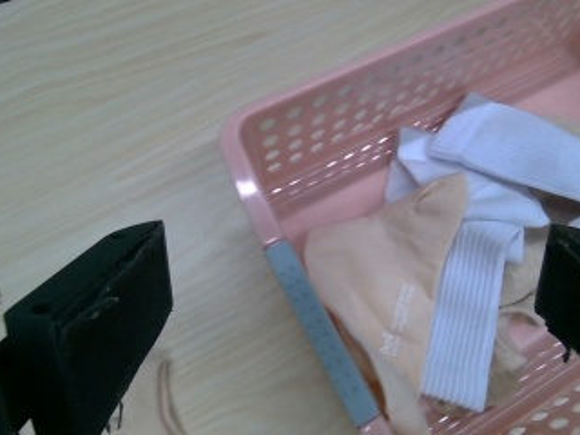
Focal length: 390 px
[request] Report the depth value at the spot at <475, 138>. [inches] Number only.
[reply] 9.6
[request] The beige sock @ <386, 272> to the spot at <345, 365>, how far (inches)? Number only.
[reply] 3.4
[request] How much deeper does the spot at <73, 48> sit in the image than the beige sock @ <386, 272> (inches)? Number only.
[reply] 2.9
